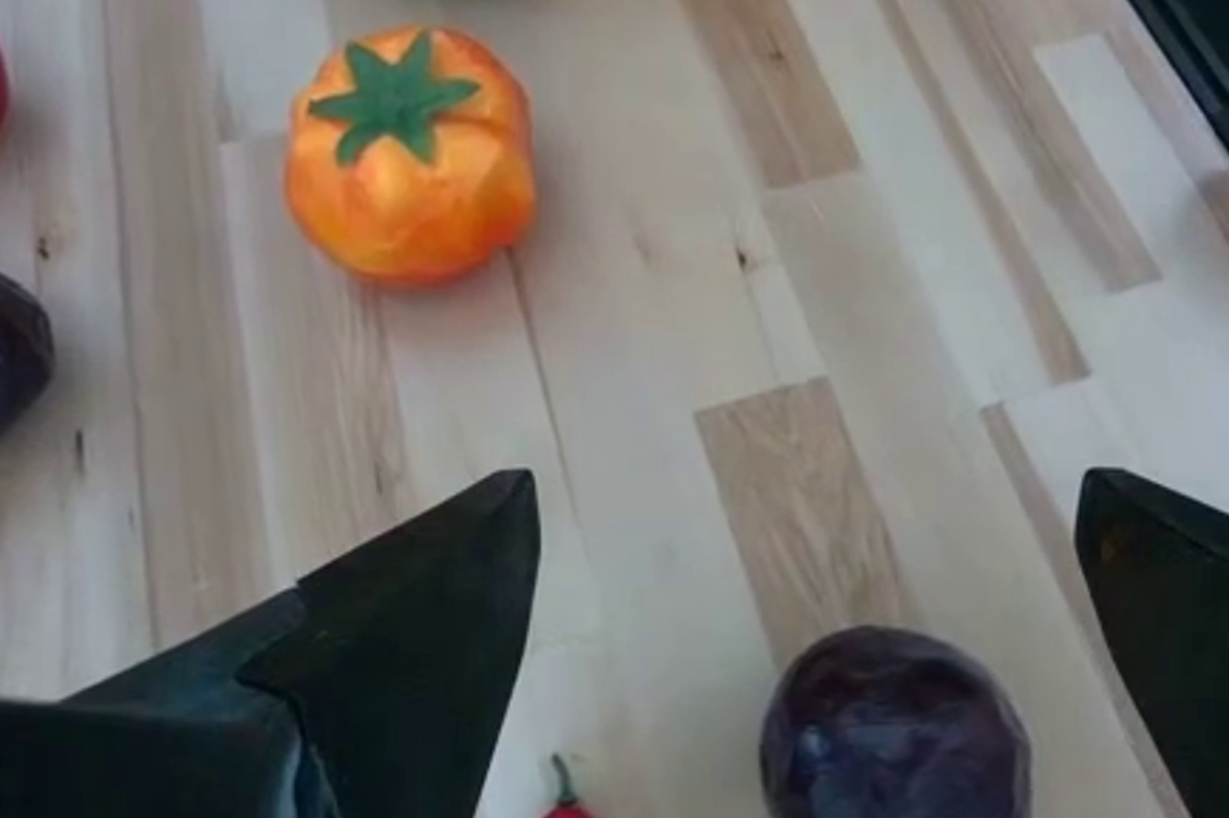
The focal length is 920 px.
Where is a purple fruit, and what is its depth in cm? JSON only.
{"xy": [896, 745], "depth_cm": 20.3}
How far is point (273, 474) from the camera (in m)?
0.273
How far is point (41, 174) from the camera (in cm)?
31.0
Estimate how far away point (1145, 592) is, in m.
0.092
